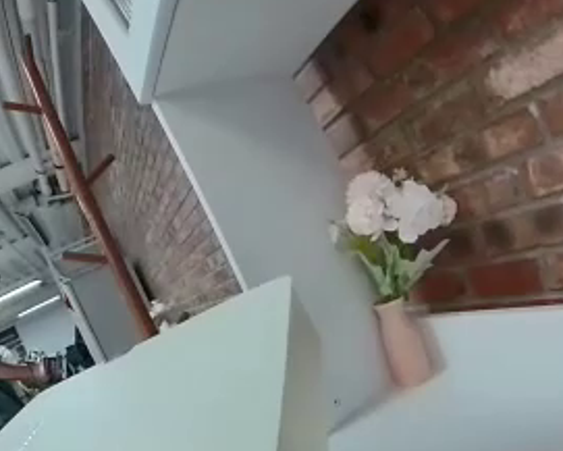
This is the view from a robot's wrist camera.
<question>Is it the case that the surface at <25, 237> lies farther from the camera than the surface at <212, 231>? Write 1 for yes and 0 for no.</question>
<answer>1</answer>
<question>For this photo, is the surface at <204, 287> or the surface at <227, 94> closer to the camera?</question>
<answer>the surface at <227, 94></answer>
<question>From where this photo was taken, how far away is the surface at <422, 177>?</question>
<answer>0.505 metres</answer>
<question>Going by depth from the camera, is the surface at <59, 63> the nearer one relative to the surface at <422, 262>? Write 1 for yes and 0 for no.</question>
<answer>0</answer>
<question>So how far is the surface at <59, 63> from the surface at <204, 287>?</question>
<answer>1.542 metres</answer>
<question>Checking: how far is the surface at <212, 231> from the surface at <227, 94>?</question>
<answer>0.719 metres</answer>
